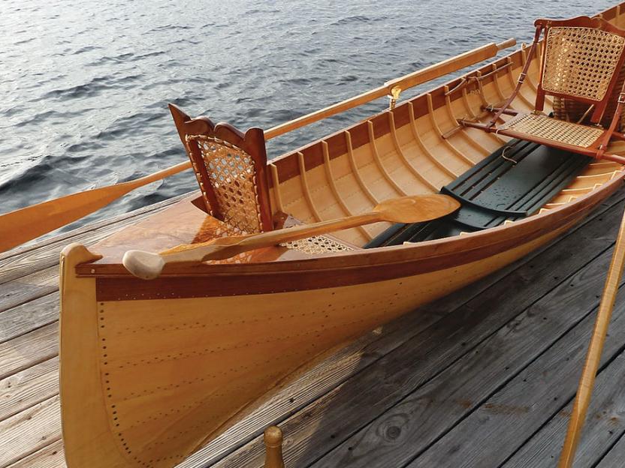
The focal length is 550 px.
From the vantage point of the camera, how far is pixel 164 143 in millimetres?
8430

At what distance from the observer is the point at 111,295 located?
6.41ft

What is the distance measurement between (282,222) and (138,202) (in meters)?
4.60

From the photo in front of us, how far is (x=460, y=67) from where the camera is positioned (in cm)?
455

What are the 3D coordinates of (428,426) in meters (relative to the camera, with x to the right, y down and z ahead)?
(0.61, 1.01, 2.87)

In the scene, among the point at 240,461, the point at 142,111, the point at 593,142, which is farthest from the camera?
the point at 142,111

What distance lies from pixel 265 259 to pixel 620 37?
3.74 meters

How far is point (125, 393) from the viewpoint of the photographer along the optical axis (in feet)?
7.04

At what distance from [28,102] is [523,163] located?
27.4ft

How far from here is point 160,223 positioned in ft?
8.31

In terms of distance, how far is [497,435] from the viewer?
2815 mm

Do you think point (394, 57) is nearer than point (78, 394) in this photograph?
No

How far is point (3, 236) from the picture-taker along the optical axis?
3.85 m

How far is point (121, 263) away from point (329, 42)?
38.2 feet

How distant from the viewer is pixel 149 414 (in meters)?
2.25

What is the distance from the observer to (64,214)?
3.76 meters

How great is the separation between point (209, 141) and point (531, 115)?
3.43 metres

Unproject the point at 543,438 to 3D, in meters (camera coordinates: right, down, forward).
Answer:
(1.18, 1.04, 2.78)

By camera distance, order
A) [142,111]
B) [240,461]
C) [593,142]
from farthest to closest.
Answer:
[142,111]
[593,142]
[240,461]

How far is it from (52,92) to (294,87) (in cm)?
431

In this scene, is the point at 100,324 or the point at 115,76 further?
the point at 115,76

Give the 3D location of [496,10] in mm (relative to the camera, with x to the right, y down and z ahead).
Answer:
(5110, -6212, 15181)

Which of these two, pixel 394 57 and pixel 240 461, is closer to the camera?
pixel 240 461
